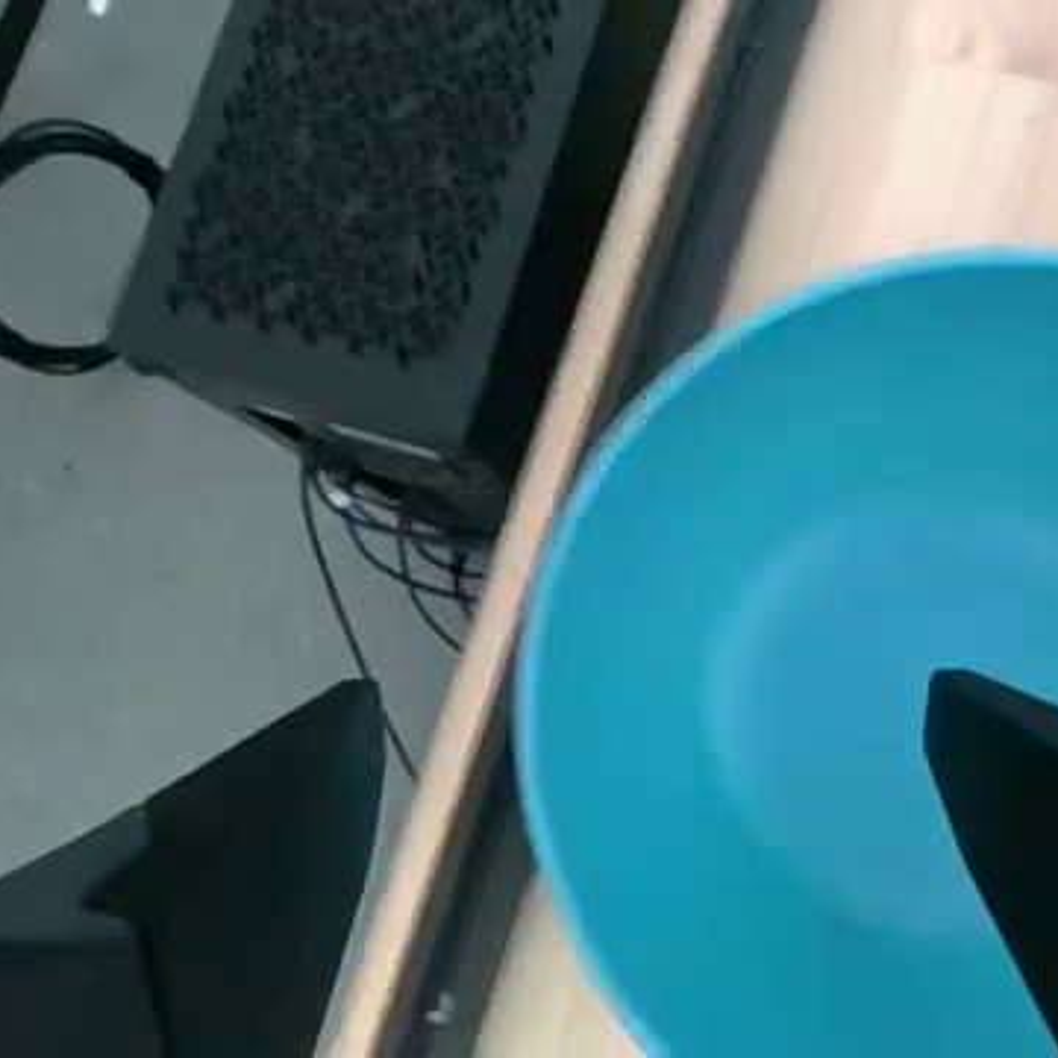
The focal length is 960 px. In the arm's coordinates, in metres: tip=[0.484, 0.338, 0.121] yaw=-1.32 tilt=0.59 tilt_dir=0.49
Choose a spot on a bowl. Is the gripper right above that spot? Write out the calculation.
Bowl: at (994, 589)
Spot straight below the gripper: (676, 724)
Offset right in the image ≈ 0.062 m
Offset up in the image ≈ 0.026 m
Image right, in the arm's axes = (cos(yaw), sin(yaw)) = (cos(-1.32), sin(-1.32)) = (0.248, -0.969)
Image up, in the arm's axes = (-sin(yaw), cos(yaw)) = (0.969, 0.248)
Move = offset right * image right + offset up * image up = 0.062 * (0.248, -0.969) + 0.026 * (0.969, 0.248) = (0.041, -0.054) m
New position = tip + move = (0.484, 0.338) + (0.041, -0.054) = (0.525, 0.284) m
Distance to move = sqrt(0.041^2 + (-0.054)^2) = 0.068 m
Lined up (within 0.02 m)? 0.068 >= 0.02, so no
